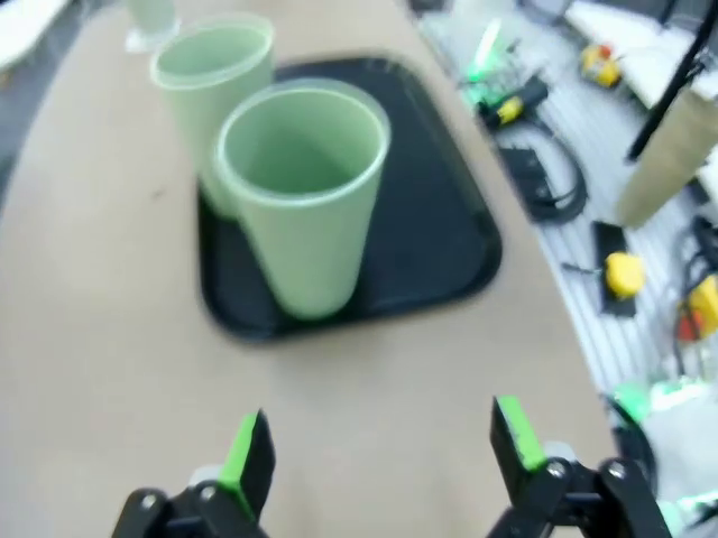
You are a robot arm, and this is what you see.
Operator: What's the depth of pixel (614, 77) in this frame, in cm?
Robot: About 69.1 centimeters.
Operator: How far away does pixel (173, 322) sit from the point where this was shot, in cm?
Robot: About 31.5 centimeters.
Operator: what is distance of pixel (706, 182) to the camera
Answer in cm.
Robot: About 55.6 centimeters.
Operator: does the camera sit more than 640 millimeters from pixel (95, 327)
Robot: Nope.
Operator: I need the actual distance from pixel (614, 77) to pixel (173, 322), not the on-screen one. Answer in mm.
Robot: About 929 millimeters.
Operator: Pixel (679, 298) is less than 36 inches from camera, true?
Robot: Yep.
